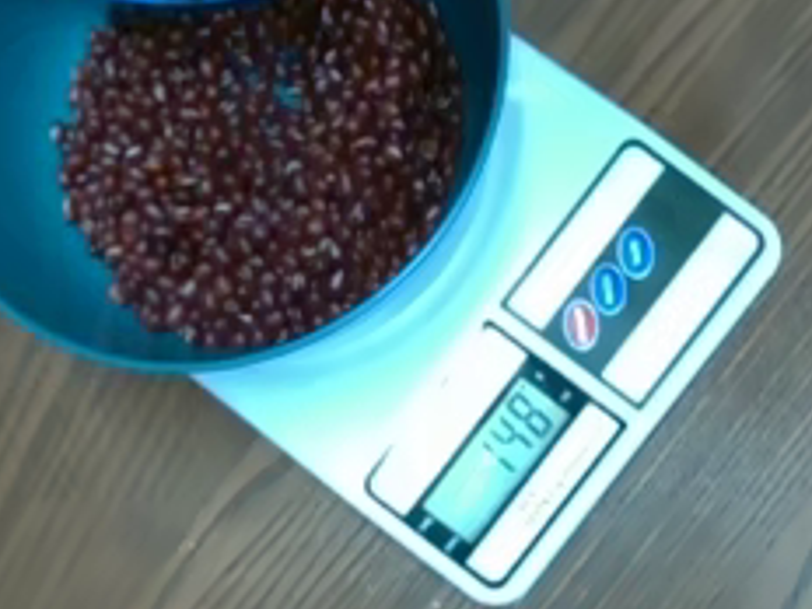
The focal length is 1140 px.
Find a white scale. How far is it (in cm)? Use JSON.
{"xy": [470, 411], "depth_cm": 36.4}
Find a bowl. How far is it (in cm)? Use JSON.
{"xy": [1, 22], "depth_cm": 33.4}
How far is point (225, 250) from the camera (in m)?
0.34
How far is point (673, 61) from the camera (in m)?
0.38
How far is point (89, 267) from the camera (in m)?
0.35
